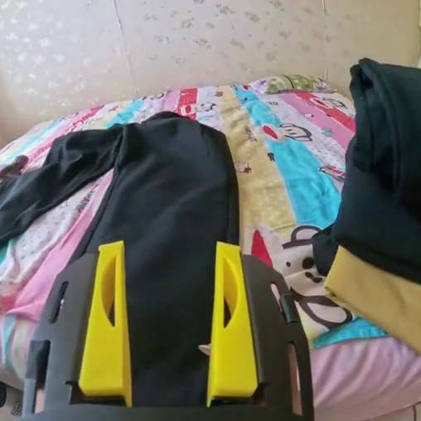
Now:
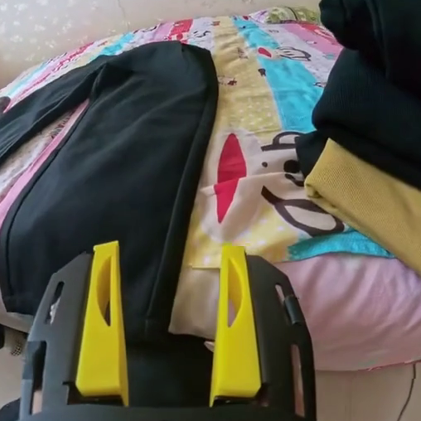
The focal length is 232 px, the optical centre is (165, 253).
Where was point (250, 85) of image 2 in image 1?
[263, 173]
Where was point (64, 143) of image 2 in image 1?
[96, 225]
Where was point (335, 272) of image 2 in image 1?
[346, 354]
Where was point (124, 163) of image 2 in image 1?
[167, 259]
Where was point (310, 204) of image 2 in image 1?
[326, 299]
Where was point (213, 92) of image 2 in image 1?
[233, 182]
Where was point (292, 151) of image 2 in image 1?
[309, 248]
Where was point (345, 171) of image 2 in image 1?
[354, 276]
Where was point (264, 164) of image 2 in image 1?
[288, 264]
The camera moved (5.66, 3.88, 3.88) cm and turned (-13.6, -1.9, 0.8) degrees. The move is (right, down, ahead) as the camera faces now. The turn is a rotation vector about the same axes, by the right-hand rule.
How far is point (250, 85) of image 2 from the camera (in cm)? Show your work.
Match in image 1: (263, 173)
Lens distortion: too large to triangulate
Estimated depth ≈ 33.5 cm
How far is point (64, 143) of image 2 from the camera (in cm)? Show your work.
Match in image 1: (96, 225)
Lens distortion: too large to triangulate
Estimated depth ≈ 33.3 cm
